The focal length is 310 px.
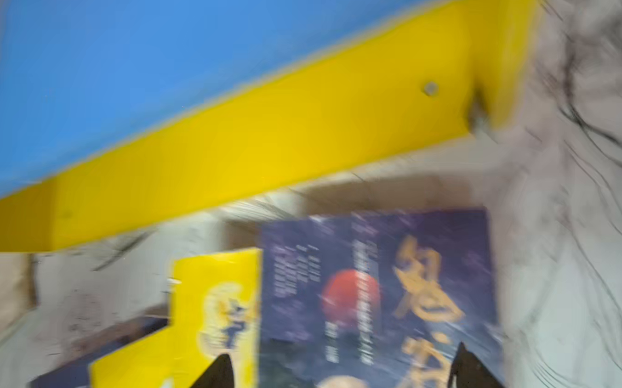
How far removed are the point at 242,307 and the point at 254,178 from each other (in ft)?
0.327

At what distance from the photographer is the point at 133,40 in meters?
0.141

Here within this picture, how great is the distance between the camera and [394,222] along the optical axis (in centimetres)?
18.3

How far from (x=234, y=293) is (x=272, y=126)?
0.420ft

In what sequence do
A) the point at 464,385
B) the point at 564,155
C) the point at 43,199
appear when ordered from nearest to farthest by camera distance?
1. the point at 464,385
2. the point at 564,155
3. the point at 43,199

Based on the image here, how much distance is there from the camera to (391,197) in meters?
0.220

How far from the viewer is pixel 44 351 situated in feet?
1.307

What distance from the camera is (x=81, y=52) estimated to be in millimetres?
160

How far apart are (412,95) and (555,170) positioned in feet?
0.326

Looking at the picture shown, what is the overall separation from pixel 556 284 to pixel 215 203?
10.46 inches

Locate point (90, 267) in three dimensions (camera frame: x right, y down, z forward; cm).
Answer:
(-24.6, 7.9, 38.0)

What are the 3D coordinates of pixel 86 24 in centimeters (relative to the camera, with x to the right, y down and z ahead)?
(-10.6, -7.6, 16.1)

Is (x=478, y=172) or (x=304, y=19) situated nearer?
(x=304, y=19)

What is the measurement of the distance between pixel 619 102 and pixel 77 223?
502 millimetres

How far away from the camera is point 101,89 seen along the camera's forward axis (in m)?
0.148

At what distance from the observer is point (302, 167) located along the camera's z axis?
250 millimetres

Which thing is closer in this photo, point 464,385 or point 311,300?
point 464,385

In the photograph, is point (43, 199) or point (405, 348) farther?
point (43, 199)

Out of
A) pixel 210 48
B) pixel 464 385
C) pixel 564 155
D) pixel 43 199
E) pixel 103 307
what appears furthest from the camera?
pixel 43 199

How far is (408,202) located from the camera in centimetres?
21.3

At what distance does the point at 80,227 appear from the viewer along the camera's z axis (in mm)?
383

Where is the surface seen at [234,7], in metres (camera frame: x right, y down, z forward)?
(-0.027, -0.062, 0.115)

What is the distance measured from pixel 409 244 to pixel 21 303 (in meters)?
0.479
